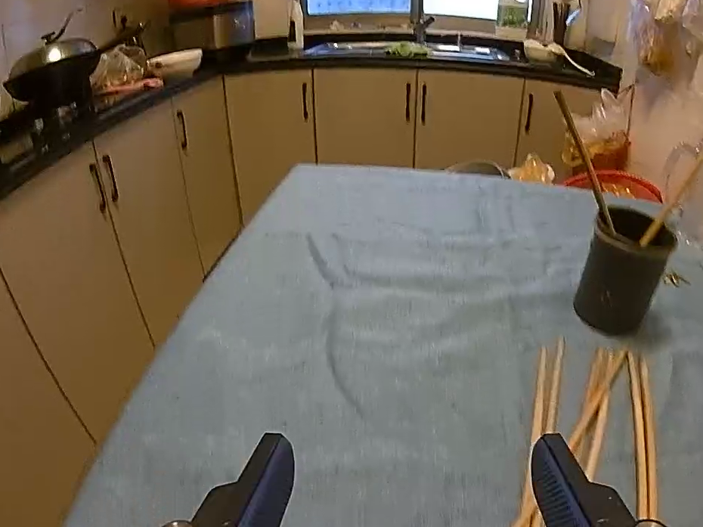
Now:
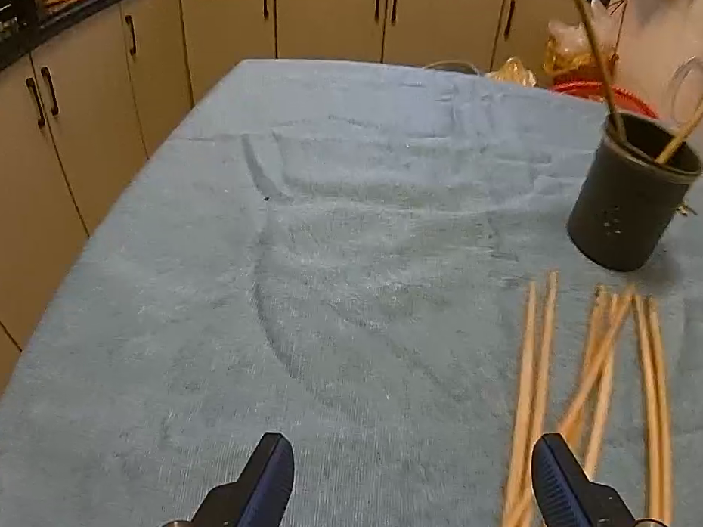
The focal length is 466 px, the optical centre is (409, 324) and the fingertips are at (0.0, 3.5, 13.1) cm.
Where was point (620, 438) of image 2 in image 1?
[613, 460]
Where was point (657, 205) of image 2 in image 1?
[642, 278]
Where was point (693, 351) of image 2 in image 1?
[680, 393]
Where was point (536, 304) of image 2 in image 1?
[546, 362]
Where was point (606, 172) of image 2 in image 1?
[599, 256]
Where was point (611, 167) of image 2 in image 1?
[602, 252]
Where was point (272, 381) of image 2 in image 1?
[345, 422]
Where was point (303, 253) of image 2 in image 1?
[364, 328]
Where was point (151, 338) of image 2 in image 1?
[247, 389]
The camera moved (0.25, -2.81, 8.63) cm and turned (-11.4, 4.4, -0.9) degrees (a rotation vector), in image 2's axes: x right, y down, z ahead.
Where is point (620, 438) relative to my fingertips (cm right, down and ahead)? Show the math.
Match in image 1: (613, 460)
Lens distortion: too large to triangulate
Estimated depth ≈ 24.1 cm
Right of the camera ≈ 12.0 cm
Down from the camera ≈ 6.5 cm
Offset = (right, down, depth) − fingertips = (12.0, 6.5, 24.1) − (0.0, 3.5, 13.1) = (12.0, 3.0, 11.0) cm
Between the fingers? no
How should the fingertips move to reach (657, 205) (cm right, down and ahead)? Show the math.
Match in image 1: (642, 278)
Lens distortion: too large to triangulate
Estimated depth ≈ 28.6 cm
Right of the camera ≈ 17.4 cm
Down from the camera ≈ -8.4 cm
Offset = (right, down, depth) − fingertips = (17.4, -8.4, 28.6) − (0.0, 3.5, 13.1) = (17.4, -11.9, 15.5) cm
Between the fingers? no
